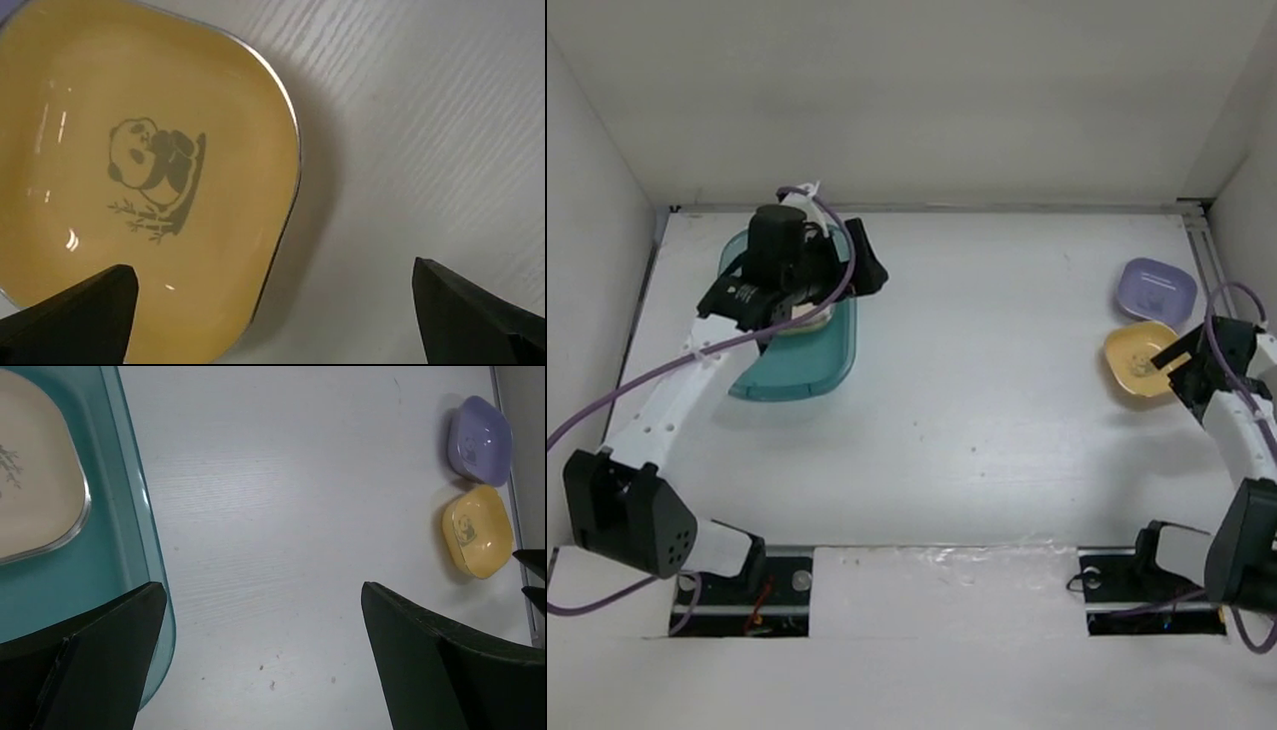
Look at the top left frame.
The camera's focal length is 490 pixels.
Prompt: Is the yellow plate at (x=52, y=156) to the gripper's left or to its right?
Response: left

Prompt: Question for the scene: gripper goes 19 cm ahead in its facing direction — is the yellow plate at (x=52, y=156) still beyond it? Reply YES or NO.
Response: NO.

